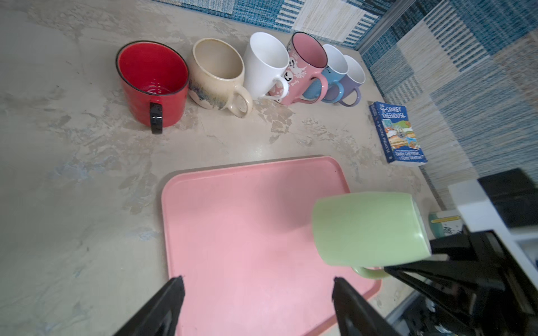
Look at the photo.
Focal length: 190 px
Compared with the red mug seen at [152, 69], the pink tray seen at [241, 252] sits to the right in the photo.
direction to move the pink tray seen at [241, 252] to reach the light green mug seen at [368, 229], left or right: right
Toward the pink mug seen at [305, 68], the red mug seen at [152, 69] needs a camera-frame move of 258 mm to the right, 31 mm up and 62 mm forward.
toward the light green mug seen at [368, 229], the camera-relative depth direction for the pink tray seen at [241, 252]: closer
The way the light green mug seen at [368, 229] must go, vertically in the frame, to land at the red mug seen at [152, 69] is up.
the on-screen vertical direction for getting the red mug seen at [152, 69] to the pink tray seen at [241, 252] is down
